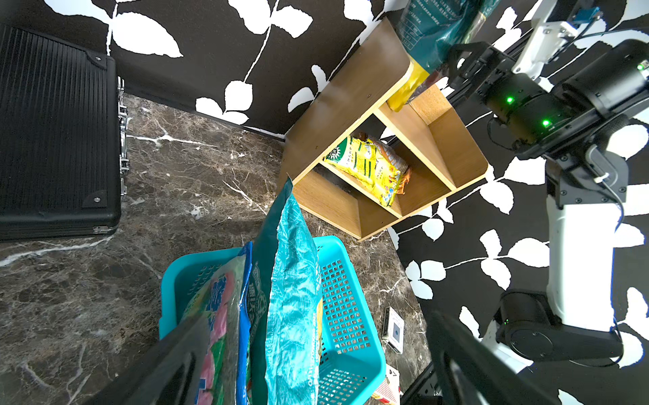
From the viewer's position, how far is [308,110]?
26.16 inches

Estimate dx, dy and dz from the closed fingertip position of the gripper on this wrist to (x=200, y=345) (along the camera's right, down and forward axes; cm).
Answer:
(-4.6, 0.3, -0.8)

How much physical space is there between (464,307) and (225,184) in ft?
2.819

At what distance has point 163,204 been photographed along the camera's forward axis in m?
0.397

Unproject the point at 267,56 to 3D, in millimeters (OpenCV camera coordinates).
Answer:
(-116, -295, 510)

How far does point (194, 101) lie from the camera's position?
0.544 metres

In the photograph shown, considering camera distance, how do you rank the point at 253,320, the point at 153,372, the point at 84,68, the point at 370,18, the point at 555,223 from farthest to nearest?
1. the point at 370,18
2. the point at 84,68
3. the point at 555,223
4. the point at 253,320
5. the point at 153,372

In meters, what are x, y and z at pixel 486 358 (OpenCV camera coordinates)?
(0.050, 0.046, 0.068)

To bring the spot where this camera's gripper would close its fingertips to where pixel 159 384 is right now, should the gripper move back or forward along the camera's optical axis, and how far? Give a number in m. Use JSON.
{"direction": "back", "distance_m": 0.029}

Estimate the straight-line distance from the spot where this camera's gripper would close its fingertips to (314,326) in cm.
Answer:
12.7

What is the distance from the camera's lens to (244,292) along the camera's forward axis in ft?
0.541

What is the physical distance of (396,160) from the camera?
638mm

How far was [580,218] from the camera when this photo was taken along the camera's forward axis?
292 millimetres

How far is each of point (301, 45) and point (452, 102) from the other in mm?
626

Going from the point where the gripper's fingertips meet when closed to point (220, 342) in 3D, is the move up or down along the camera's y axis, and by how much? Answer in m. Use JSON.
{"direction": "down", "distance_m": 0.045}

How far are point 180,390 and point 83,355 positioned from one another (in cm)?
31.1

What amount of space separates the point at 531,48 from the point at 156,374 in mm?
493

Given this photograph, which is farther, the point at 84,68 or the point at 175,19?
the point at 175,19

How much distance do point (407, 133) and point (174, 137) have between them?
18.89 inches

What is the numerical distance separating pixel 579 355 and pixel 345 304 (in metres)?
0.351

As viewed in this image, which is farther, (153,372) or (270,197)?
(270,197)

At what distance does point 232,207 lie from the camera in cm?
48.4

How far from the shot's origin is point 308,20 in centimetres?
47.4

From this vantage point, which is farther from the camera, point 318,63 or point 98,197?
point 318,63

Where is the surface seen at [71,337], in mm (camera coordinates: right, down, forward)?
(-286, 153, 262)

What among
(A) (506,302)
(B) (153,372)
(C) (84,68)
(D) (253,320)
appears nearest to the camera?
(B) (153,372)

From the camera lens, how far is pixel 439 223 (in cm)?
85.7
